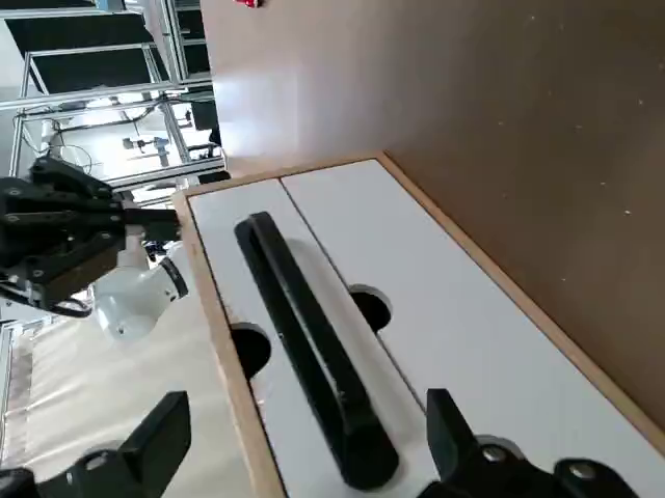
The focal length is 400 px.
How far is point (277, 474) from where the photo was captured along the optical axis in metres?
0.192

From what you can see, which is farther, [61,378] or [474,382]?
[61,378]

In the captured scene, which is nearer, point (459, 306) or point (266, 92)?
point (459, 306)

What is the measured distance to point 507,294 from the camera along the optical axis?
278mm

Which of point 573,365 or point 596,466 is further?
point 573,365

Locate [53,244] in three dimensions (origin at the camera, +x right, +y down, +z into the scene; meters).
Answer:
(-0.200, -0.005, 0.284)

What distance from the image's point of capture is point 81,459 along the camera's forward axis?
9.5 centimetres

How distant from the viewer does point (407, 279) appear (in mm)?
285

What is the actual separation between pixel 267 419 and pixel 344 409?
0.157 ft

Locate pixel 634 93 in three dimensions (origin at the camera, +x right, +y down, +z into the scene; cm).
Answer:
(13.9, -7.3, 18.5)

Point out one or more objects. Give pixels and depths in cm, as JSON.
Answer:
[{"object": "handle", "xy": [313, 343], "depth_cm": 20.8}]

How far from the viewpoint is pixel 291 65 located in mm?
579

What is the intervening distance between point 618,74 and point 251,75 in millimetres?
720

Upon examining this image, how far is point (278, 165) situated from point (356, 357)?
59.9 centimetres

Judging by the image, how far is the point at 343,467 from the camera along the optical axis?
190 mm

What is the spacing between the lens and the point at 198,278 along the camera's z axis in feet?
0.905

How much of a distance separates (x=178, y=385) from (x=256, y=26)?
4.118ft

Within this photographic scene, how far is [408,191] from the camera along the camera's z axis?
35.9 centimetres
